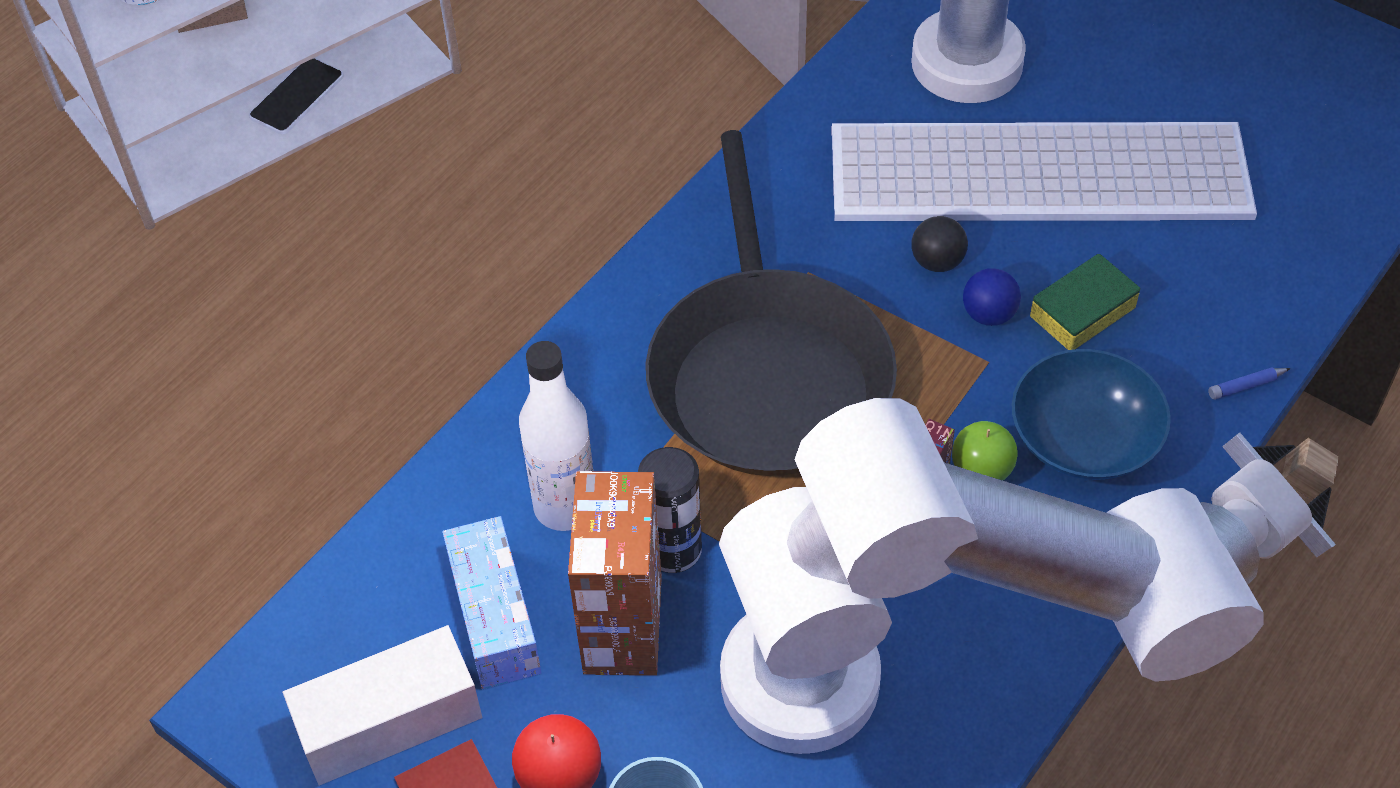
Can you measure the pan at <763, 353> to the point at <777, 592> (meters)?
0.45 m
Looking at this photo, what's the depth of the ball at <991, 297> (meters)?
1.88 m
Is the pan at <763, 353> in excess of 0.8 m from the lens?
yes
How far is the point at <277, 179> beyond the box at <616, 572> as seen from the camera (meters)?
1.38 m
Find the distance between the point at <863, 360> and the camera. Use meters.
1.89 m
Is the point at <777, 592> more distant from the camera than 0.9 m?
yes
